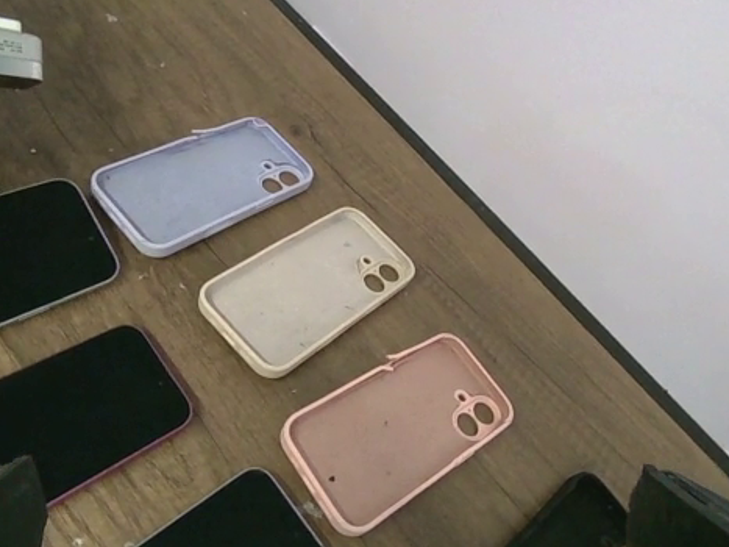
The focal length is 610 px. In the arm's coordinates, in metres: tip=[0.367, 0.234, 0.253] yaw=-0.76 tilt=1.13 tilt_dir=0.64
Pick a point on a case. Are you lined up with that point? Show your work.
Case: at (370, 444)
Spot straight below the gripper: below the image
Gap right in the image ≈ 0.103 m
Gap up in the image ≈ 0.119 m
Image right, in the arm's axes = (cos(yaw), sin(yaw)) = (cos(-0.76), sin(-0.76)) = (0.725, -0.689)
Image up, in the arm's axes = (-sin(yaw), cos(yaw)) = (0.689, 0.725)
Move = gap right × image right + gap up × image up = 0.103 × (0.725, -0.689) + 0.119 × (0.689, 0.725) = (0.157, 0.015) m
Target = tip + move = (0.367, 0.234) + (0.157, 0.015) = (0.524, 0.249) m
Length of the move = √(0.157² + 0.015²) = 0.158 m
Lined up (within 0.02 m)? 0.158 ≥ 0.02, so no
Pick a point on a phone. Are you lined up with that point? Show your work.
Phone: at (30, 249)
Spot straight below the gripper: below the image
Gap right in the image ≈ -0.112 m
Gap up in the image ≈ 0.204 m
Image right, in the arm's axes = (cos(yaw), sin(yaw)) = (cos(-0.76), sin(-0.76)) = (0.725, -0.689)
Image up, in the arm's axes = (-sin(yaw), cos(yaw)) = (0.689, 0.725)
Move = gap right × image right + gap up × image up = -0.112 × (0.725, -0.689) + 0.204 × (0.689, 0.725) = (0.059, 0.225) m
Target = tip + move = (0.367, 0.234) + (0.059, 0.225) = (0.426, 0.459) m
Length of the move = √(0.059² + 0.225²) = 0.233 m
Lined up (within 0.02 m)? 0.233 ≥ 0.02, so no
